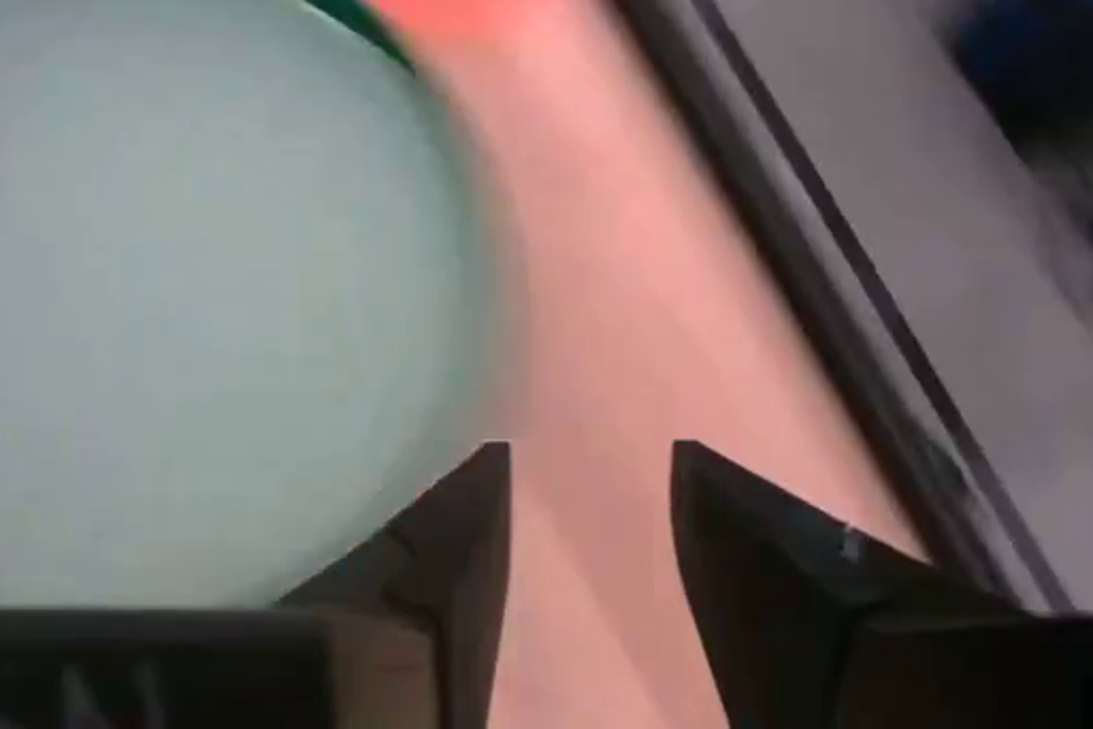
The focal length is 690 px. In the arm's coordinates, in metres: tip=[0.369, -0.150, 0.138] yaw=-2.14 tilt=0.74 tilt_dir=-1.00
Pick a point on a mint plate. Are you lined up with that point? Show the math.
Mint plate: pixel (113, 282)
Spot straight below the gripper: (399, 519)
Offset right in the image ≈ -0.092 m
Offset up in the image ≈ 0.061 m
Image right, in the arm's axes = (cos(yaw), sin(yaw)) = (cos(-2.14), sin(-2.14)) = (-0.539, -0.842)
Image up, in the arm's axes = (-sin(yaw), cos(yaw)) = (0.842, -0.539)
Move = offset right × image right + offset up × image up = -0.092 × (-0.539, -0.842) + 0.061 × (0.842, -0.539) = (0.101, 0.045) m
Target = tip + move = (0.369, -0.150) + (0.101, 0.045) = (0.470, -0.105) m
Distance to move = √(0.101² + 0.045²) = 0.111 m
Lined up (within 0.02 m)? 0.111 ≥ 0.02, so no
